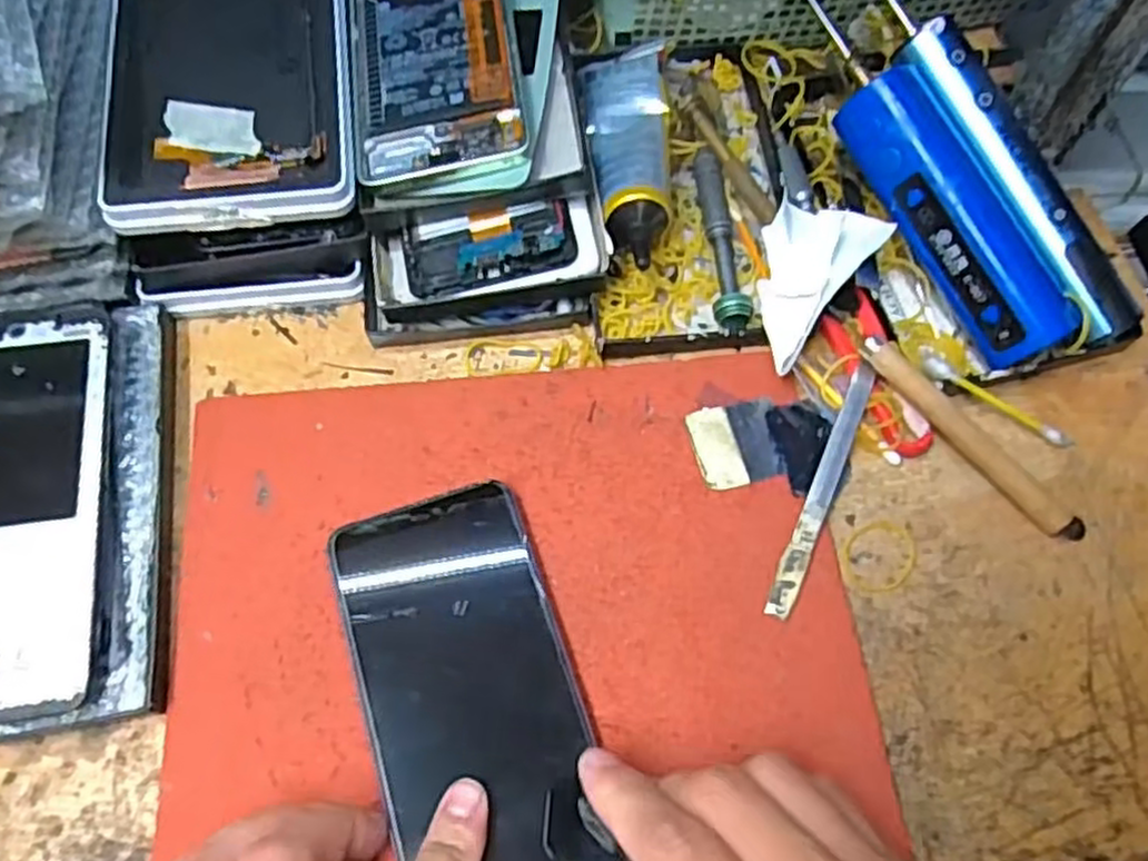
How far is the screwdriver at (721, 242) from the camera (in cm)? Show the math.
Edge pixels: (700, 148), (739, 336)
Physical size across the view ≈ 8.6 cm
Size in the image = sqrt((739 - 700)^2 + (336 - 148)^2) = 192 px
Focal length ≈ 830 px
Distance = focal length * physical size / size in the image = 830 * 8.6 / 192 = 37.2 cm
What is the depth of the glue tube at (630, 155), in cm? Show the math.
Edge pixels: (620, 54), (643, 269)
Physical size across the view ≈ 9.9 cm
Size in the image = sqrt((643 - 620)^2 + (269 - 54)^2) = 216 px
Distance = focal length * physical size / size in the image = 830 * 9.9 / 216 = 38.0 cm
